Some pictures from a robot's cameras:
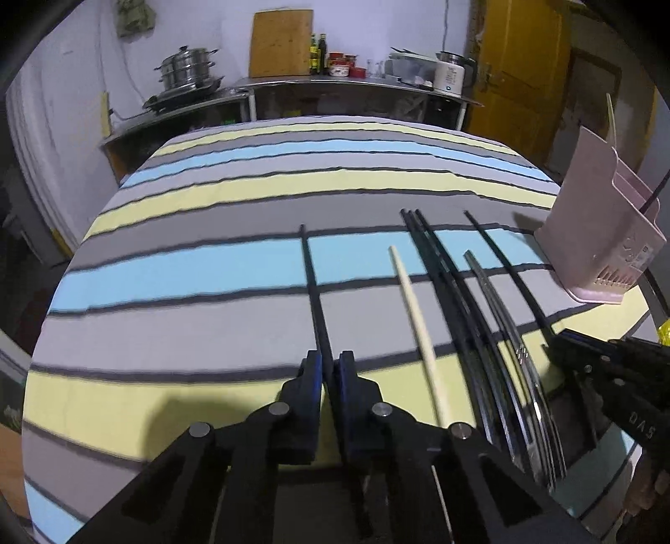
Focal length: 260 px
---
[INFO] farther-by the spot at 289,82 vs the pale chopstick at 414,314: 24.1 inches
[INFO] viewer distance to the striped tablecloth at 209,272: 6.3 inches
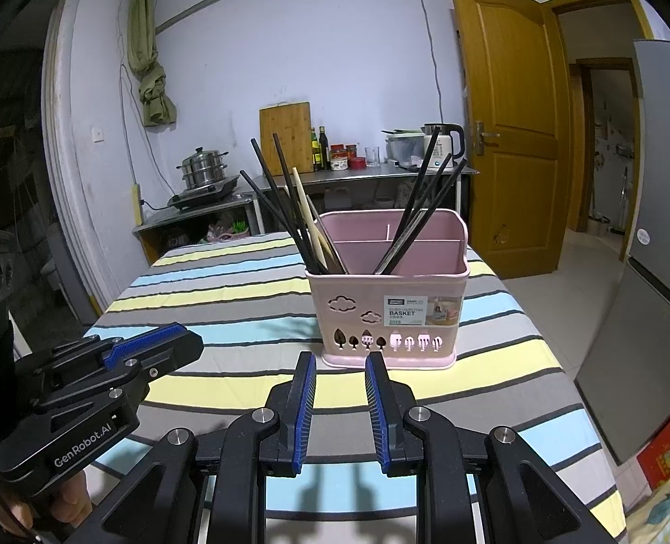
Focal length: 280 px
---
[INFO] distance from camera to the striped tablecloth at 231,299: 17.4 inches
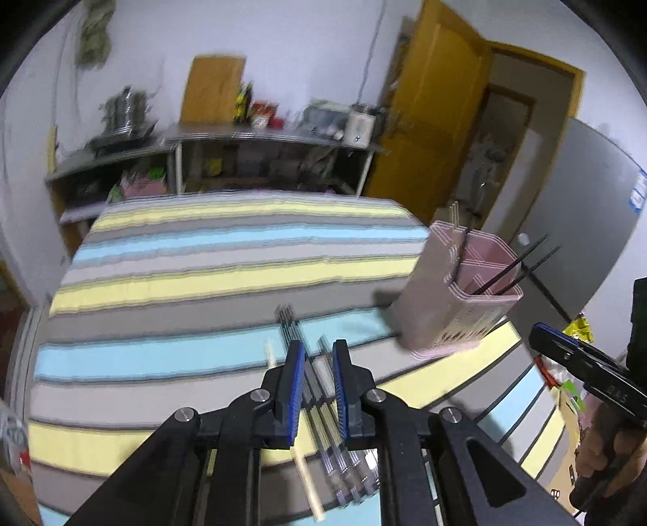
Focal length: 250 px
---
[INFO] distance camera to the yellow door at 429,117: 50.0 inches
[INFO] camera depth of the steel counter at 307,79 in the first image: 32.9 inches
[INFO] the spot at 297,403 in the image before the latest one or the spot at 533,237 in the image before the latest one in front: the spot at 297,403 in the image before the latest one
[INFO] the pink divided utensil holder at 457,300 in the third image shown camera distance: 9.0 inches
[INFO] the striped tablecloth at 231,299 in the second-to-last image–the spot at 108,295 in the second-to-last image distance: 48.1 inches
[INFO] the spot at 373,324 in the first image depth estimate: 5.6 inches
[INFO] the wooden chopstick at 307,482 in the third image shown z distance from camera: 6.5 inches
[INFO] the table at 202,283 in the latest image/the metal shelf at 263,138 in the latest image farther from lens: the metal shelf
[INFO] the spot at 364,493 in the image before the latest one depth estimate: 6.4 inches
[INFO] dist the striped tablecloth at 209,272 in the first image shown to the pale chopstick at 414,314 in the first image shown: 5.3 inches
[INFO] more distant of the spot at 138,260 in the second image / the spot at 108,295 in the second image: the spot at 138,260 in the second image
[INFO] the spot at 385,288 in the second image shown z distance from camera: 9.4 inches
